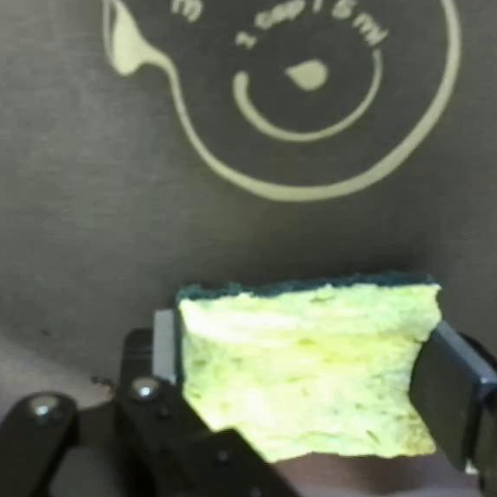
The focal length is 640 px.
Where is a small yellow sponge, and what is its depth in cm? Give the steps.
Location: (298, 356)
Edge pixels: (308, 289), (315, 451)
Apparent size = sqrt((315 - 308)^2 + (451 - 289)^2) = 162 px
True size: about 4.2 cm
Depth = focal length * true size / apparent size = 640 * 4.2 / 162 = 16.6 cm
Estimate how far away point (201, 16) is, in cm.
12.6
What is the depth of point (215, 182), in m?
0.149
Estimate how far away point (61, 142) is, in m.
0.144
